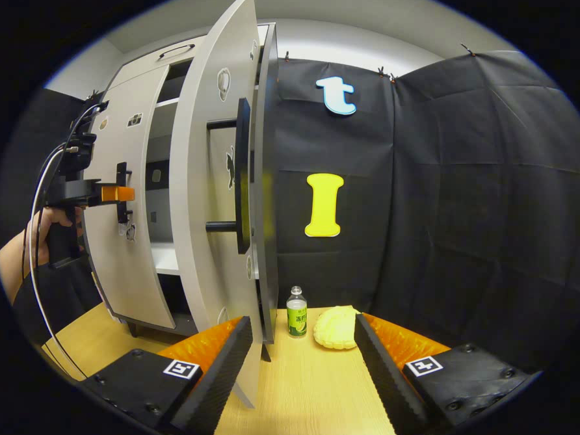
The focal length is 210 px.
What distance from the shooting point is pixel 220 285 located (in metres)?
0.184

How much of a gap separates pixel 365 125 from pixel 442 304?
0.946 meters

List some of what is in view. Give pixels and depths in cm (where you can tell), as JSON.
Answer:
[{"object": "wooden floor", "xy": [313, 396]}, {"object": "green-labelled bottle", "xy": [297, 313], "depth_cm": 52.7}]

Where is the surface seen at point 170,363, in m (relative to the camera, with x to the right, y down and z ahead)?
(-0.056, 0.073, 0.060)

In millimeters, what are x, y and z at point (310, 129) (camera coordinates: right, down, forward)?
(79, -409, 775)

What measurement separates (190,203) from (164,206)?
0.647 meters

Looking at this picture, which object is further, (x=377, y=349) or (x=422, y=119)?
(x=422, y=119)

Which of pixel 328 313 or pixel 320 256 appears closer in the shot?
pixel 328 313

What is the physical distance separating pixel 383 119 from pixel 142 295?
1190 mm

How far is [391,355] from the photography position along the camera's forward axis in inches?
2.96

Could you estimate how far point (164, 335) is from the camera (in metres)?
0.493

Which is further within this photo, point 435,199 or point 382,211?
point 382,211

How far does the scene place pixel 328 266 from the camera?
0.856 m

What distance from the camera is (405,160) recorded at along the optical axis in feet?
2.621

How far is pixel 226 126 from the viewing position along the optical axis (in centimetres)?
14.9

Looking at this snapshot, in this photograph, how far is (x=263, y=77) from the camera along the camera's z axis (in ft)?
1.028

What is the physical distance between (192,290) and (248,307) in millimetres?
188

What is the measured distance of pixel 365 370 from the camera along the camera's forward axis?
38.6 cm
